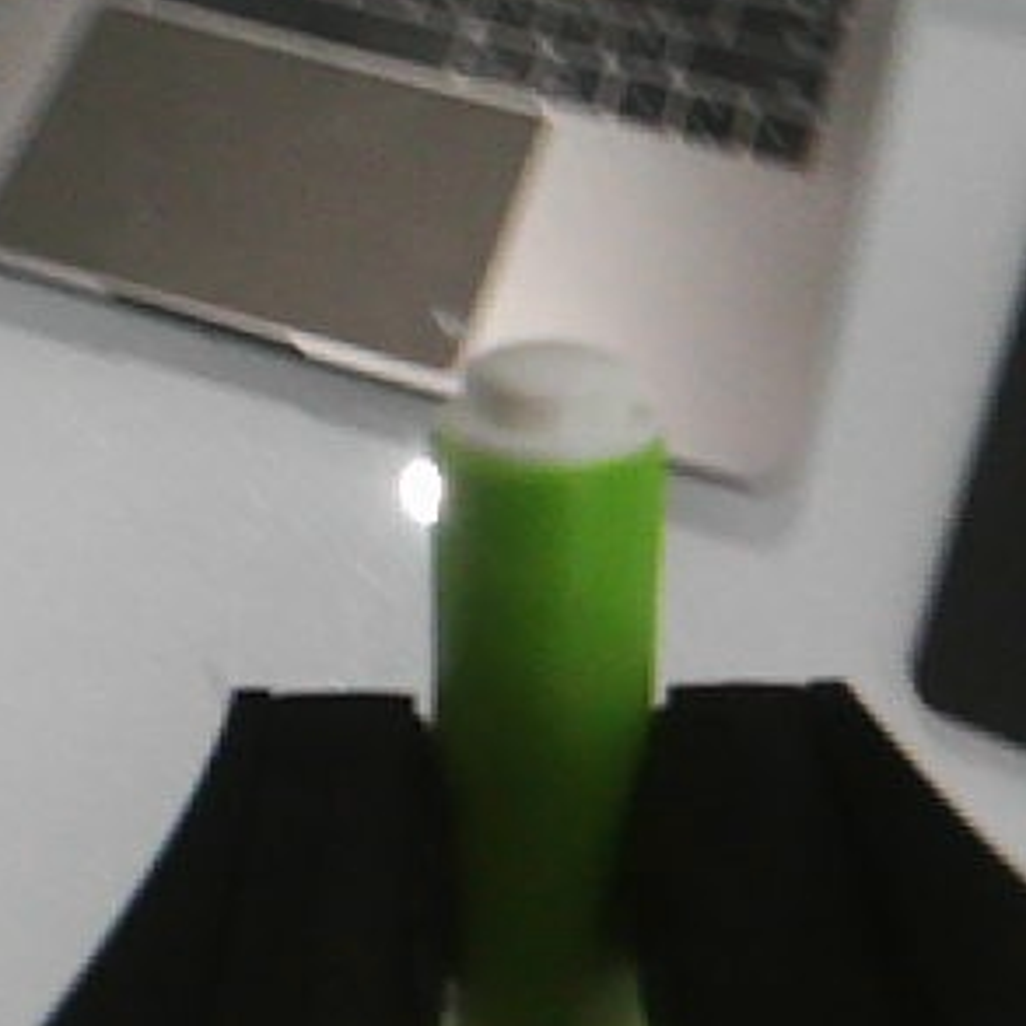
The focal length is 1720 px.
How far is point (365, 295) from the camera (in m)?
0.444
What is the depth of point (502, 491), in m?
0.099
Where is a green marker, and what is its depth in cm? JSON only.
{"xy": [551, 456], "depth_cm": 9.8}
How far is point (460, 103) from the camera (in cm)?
47.7
